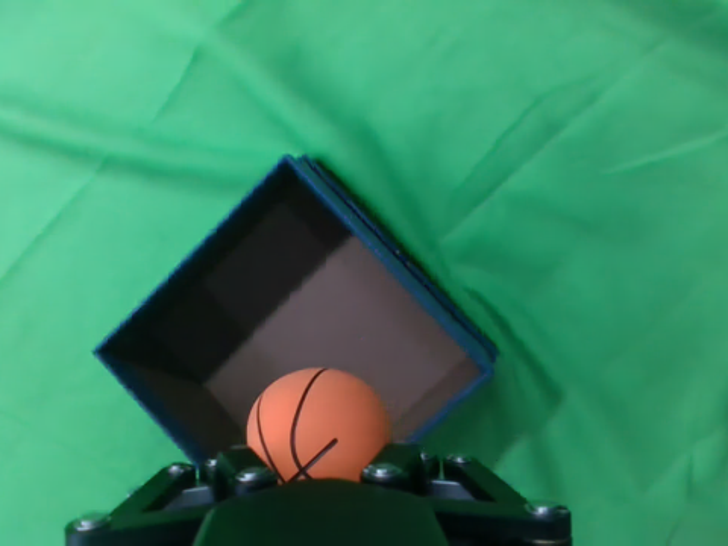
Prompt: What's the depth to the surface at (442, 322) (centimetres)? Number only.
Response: 34.9

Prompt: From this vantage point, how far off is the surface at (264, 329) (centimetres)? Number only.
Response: 42.1

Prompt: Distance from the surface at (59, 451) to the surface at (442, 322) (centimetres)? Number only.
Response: 27.9

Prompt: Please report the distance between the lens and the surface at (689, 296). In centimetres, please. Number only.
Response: 39.2

